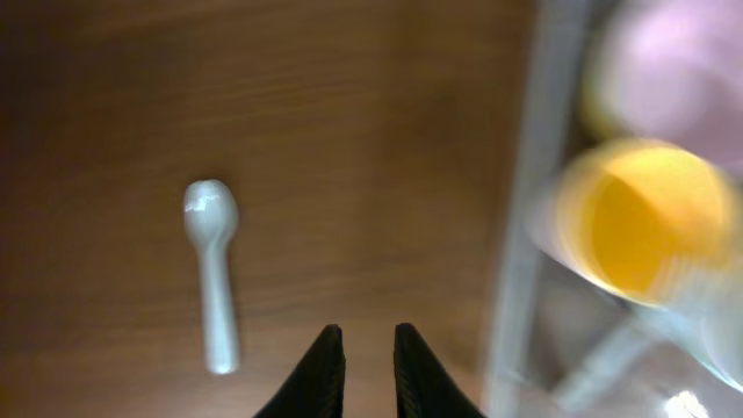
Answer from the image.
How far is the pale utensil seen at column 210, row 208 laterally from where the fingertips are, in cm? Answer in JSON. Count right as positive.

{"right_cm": -14}

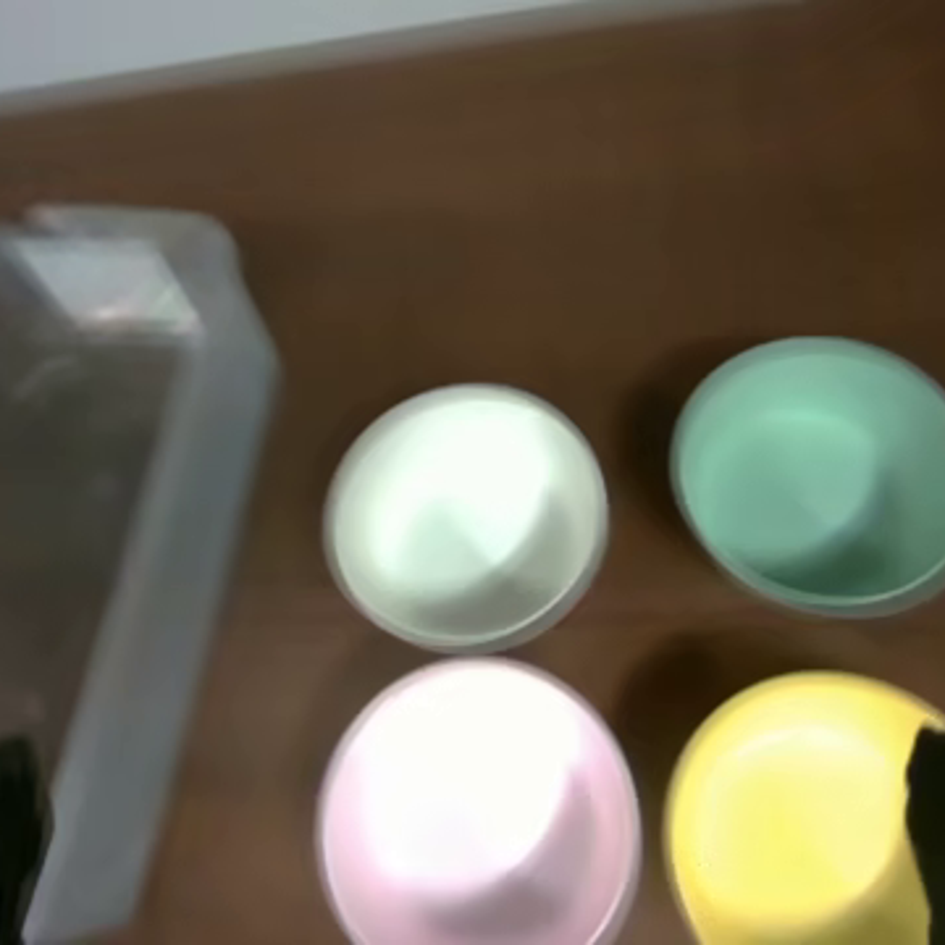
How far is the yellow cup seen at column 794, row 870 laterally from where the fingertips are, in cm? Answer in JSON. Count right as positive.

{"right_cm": 13}

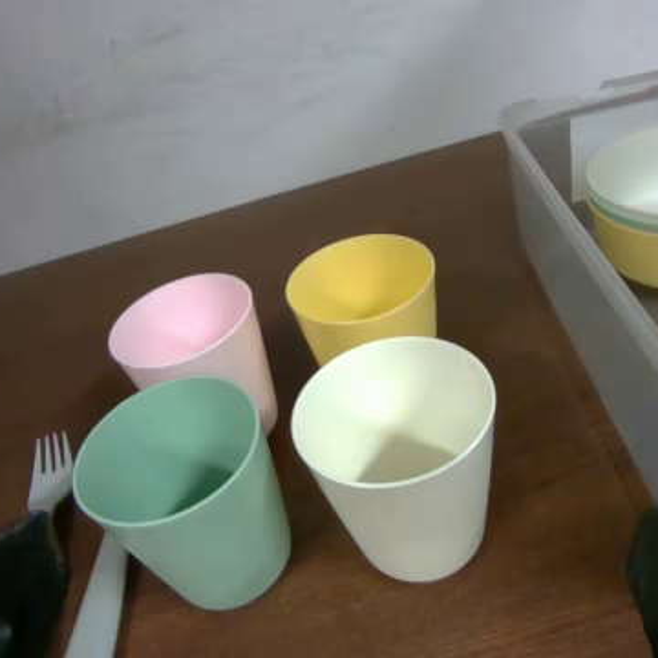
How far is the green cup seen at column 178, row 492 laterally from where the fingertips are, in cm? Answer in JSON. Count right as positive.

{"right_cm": -9}

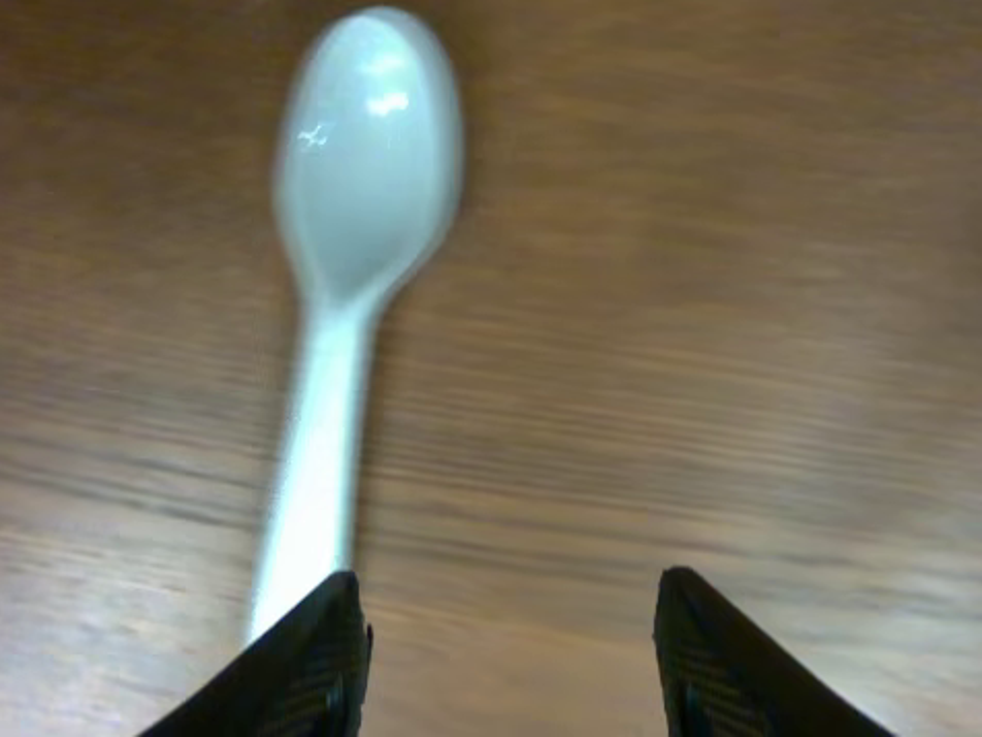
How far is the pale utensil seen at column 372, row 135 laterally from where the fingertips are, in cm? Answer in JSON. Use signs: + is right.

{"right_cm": -3}

